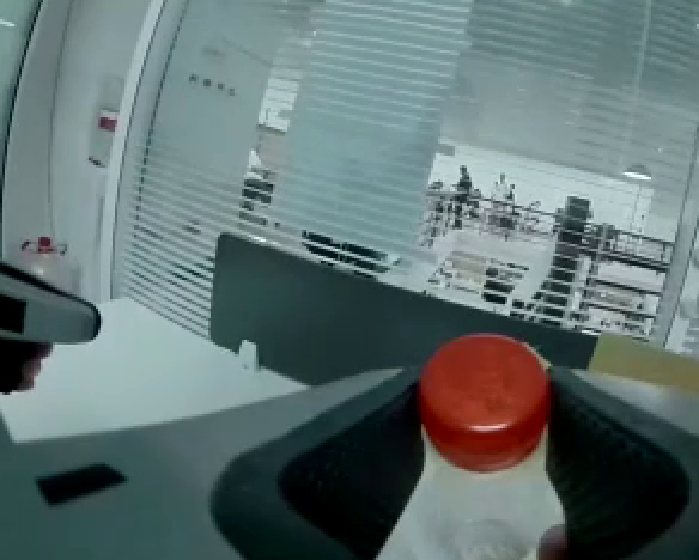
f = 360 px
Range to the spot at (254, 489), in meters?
Approximately 0.057 m

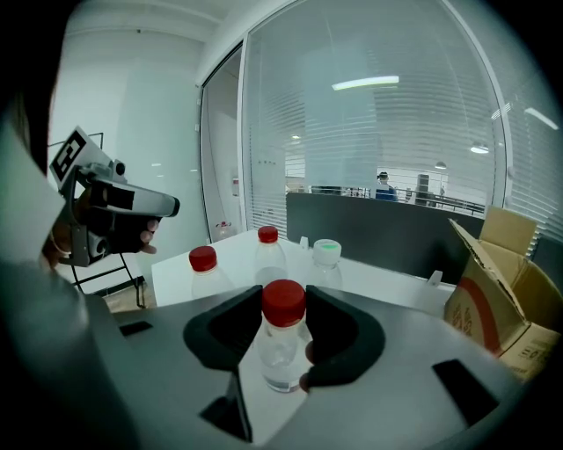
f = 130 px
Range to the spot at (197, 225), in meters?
Approximately 1.465 m

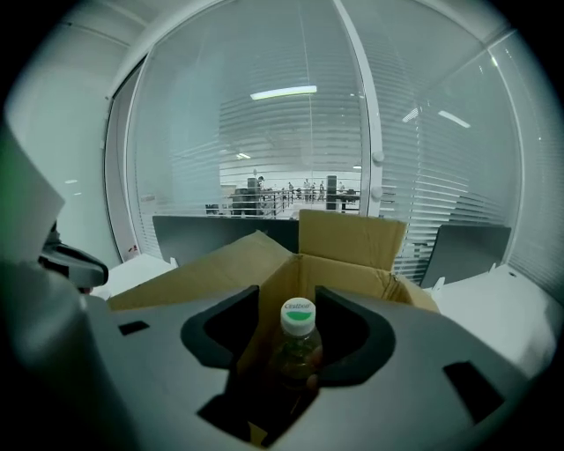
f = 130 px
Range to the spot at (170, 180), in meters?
Approximately 0.490 m

